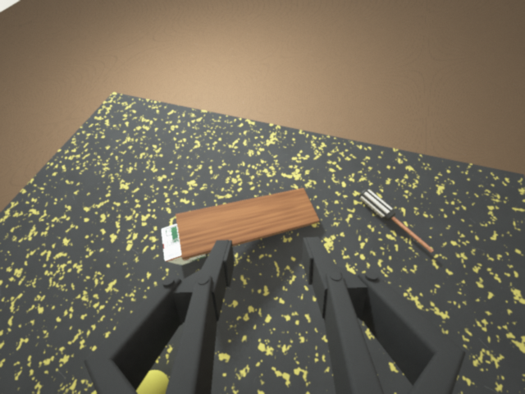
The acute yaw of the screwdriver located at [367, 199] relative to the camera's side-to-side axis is 52 degrees.
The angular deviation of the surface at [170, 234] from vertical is 90 degrees.
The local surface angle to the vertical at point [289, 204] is 75 degrees.
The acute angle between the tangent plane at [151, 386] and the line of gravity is 8 degrees.
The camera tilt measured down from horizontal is 64 degrees.
